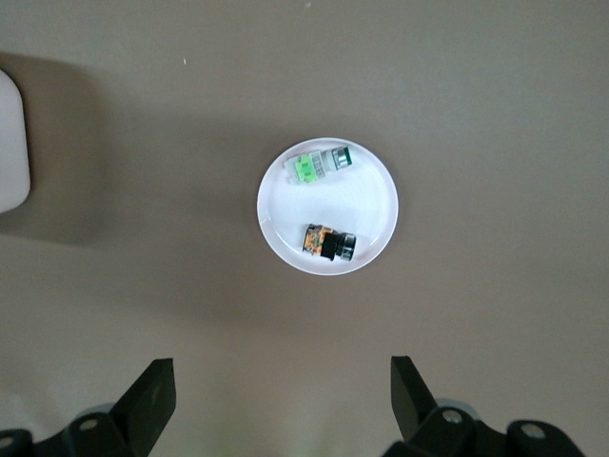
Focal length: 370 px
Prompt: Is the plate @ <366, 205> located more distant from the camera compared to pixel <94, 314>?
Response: No.

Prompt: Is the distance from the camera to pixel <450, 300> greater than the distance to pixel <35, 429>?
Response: No.

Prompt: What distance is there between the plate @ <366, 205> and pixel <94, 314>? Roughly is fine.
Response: 463 mm.

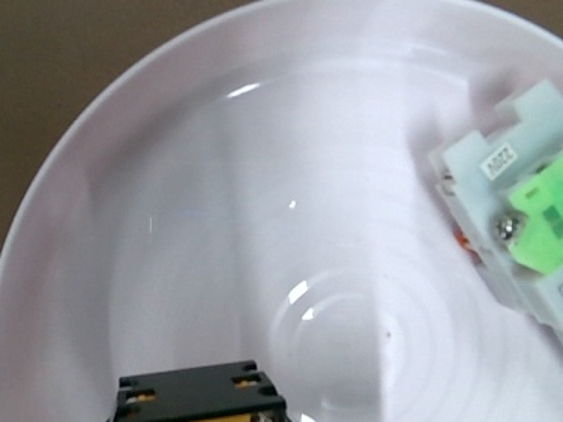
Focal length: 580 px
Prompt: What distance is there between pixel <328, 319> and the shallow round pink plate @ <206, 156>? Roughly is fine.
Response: 52 mm.

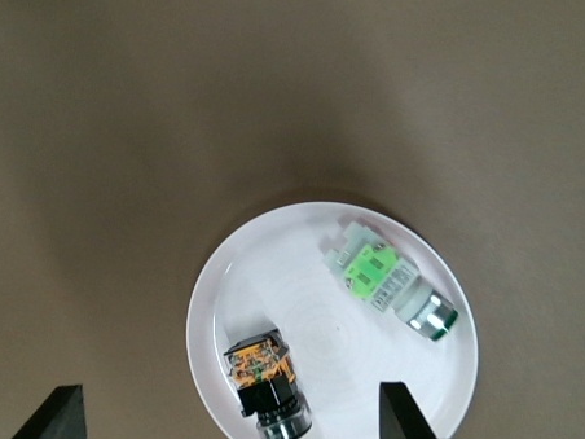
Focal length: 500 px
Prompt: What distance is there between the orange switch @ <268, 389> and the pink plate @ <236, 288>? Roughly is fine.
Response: 68 mm.

